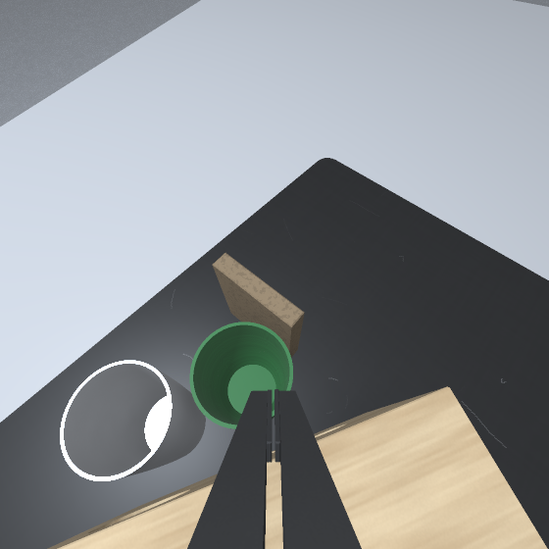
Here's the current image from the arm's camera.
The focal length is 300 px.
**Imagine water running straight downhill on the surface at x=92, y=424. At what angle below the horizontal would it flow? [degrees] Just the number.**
89

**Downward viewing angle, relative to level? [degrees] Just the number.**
61

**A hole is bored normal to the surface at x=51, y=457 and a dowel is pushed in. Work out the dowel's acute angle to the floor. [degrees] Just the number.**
90

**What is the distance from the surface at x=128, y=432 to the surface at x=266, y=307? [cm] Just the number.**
13.2

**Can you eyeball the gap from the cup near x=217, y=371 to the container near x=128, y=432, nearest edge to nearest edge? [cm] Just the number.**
0.6

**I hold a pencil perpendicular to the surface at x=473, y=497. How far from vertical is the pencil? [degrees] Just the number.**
0

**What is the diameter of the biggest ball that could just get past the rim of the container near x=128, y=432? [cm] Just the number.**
5.1

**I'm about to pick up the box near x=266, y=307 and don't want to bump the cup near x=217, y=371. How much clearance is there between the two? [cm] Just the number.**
0.6

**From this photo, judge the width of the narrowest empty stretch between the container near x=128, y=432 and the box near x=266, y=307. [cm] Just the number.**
6.6

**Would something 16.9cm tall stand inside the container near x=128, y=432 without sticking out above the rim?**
nope

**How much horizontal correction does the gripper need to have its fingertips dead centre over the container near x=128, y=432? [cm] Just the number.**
7.9

